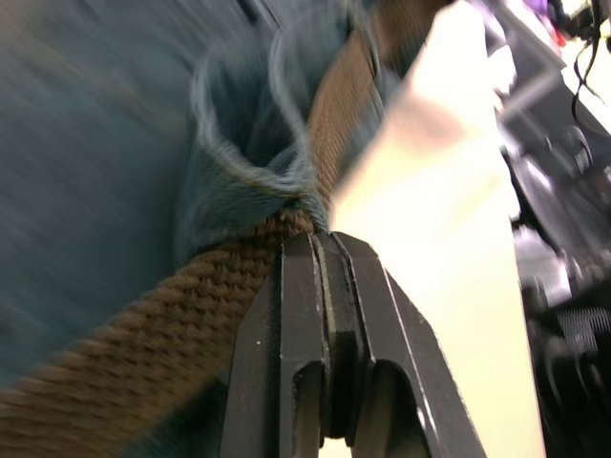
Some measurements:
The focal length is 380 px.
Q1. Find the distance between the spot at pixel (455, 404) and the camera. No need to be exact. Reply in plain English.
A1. Roughly 55 millimetres from the viewpoint.

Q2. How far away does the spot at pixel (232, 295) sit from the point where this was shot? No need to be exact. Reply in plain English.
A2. It's roughly 88 millimetres from the lens.

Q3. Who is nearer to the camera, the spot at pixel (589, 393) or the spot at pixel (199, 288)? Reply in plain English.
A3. The closer one is the spot at pixel (199, 288).

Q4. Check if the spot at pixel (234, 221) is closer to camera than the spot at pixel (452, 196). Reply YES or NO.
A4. YES

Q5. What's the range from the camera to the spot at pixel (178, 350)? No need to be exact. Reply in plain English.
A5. Around 85 millimetres.

